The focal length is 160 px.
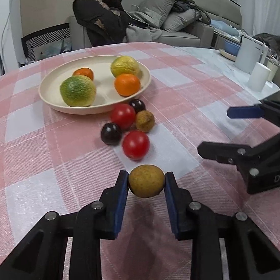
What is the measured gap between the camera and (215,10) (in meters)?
1.627

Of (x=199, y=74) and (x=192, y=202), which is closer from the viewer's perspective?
(x=192, y=202)

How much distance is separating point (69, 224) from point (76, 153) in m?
0.108

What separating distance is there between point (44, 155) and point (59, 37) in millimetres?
1653

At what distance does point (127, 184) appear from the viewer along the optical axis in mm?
111

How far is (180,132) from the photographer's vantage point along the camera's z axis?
7.89 inches

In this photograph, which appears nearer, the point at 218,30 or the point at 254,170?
the point at 254,170

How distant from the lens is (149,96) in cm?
25.0

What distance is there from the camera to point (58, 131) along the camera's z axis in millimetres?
186

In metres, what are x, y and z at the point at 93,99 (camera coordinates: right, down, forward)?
(-0.065, -0.056, 0.207)

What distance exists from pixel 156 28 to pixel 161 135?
1277 millimetres

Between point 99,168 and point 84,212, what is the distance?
0.281 ft

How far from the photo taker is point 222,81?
0.332 metres

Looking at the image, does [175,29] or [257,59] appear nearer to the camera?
[257,59]

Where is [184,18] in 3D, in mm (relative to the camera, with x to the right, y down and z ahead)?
(419, -1187, 1128)

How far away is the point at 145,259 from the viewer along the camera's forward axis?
102 millimetres

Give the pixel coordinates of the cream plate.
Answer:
(49,101)

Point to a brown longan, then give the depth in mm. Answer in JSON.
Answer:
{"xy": [147, 185], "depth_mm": 105}

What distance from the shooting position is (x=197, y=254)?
0.048m
